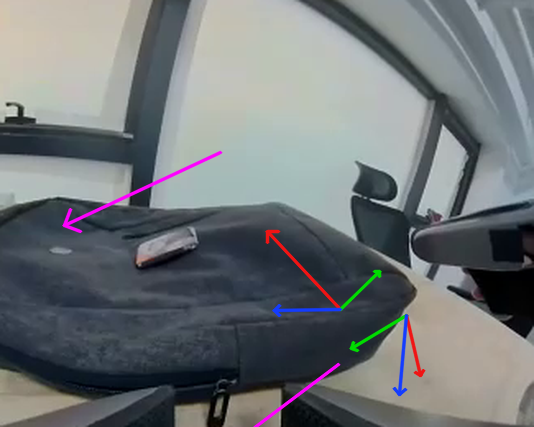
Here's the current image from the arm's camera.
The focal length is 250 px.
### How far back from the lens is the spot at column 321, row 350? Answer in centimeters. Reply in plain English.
Its depth is about 15 cm.

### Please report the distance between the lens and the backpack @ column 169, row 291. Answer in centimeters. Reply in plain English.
The camera is 19 cm from the backpack @ column 169, row 291.

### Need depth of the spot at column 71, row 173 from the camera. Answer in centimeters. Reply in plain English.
About 70 cm from the camera.

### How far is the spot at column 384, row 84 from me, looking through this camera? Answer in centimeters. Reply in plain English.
I'd estimate 133 cm.

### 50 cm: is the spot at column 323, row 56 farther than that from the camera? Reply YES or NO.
YES.

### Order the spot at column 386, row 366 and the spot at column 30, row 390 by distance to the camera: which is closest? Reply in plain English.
The nearer one is the spot at column 30, row 390.

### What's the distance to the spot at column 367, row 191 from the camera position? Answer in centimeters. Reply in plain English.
It's about 123 cm away.

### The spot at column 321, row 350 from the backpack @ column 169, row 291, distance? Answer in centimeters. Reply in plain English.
That's roughly 13 cm.

